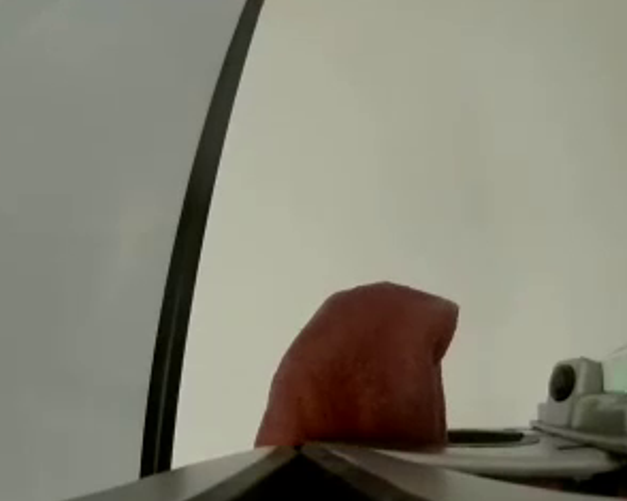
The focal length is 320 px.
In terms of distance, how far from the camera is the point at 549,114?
475 mm

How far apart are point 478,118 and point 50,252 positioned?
64.5 cm

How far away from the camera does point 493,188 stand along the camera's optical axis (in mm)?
486

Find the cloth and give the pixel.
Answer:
[365, 363]

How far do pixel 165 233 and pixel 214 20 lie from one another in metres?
0.252

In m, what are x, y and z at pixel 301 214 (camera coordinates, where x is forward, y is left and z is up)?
(0.682, 0.024, 0.077)

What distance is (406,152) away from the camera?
598 mm

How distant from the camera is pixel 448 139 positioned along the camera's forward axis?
55.9 cm

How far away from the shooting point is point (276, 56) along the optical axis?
0.984 m

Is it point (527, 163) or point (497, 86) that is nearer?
point (527, 163)

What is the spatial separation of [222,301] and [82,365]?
55.2 centimetres

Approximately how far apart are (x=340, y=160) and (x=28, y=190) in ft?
1.881

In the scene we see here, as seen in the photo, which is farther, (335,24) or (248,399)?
(335,24)

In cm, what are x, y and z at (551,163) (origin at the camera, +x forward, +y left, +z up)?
(44.8, -37.4, 14.5)

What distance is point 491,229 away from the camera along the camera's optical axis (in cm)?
46.6

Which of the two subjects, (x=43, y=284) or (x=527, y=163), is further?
(x=527, y=163)

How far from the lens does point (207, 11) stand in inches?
12.04

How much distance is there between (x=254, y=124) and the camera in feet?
2.961
